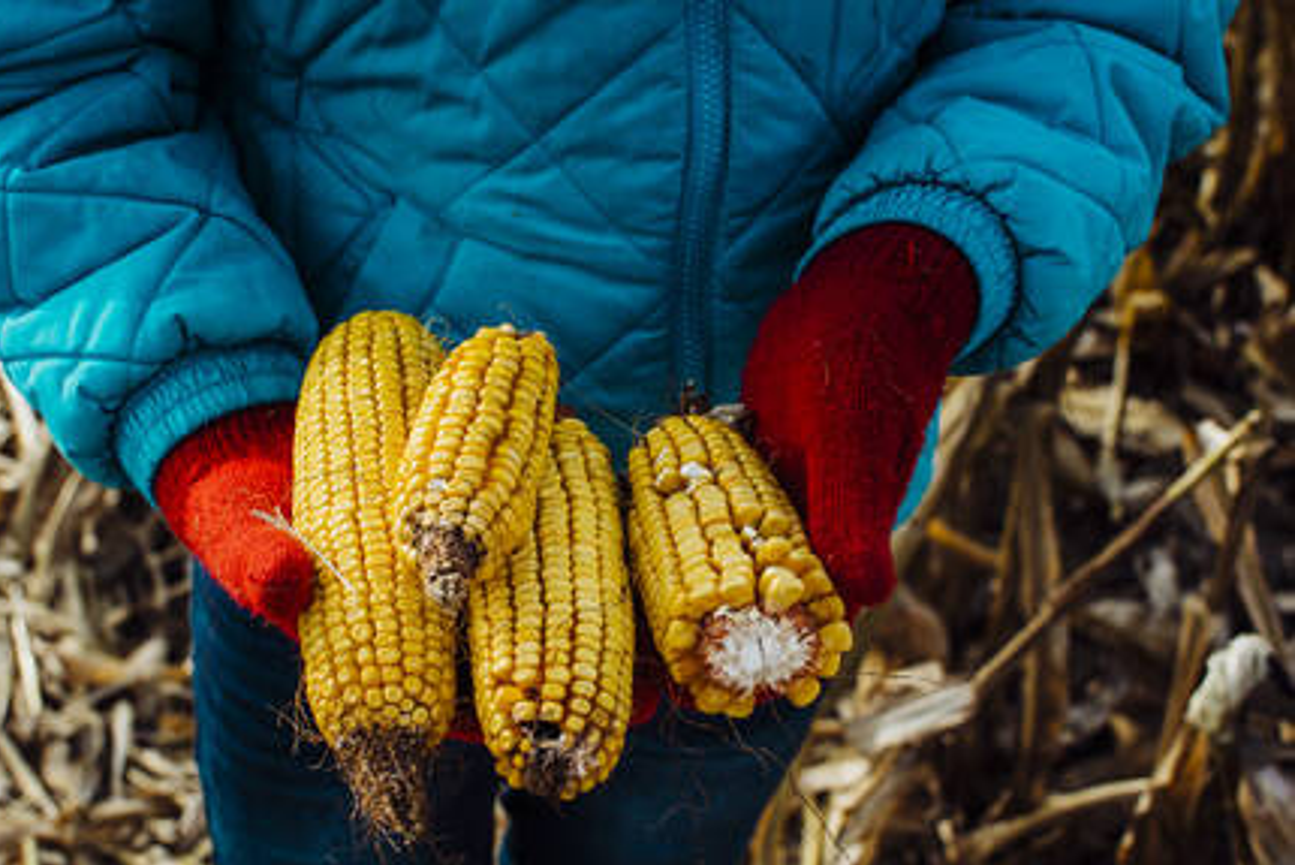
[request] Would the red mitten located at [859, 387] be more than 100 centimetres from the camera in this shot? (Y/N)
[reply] N.
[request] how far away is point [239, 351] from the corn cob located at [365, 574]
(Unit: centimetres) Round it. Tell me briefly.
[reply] About 12 centimetres, straight-line.
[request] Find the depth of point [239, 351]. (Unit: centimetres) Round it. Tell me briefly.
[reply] 65 centimetres, roughly.
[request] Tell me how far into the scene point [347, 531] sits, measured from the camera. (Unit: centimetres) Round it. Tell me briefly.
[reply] About 60 centimetres from the camera.
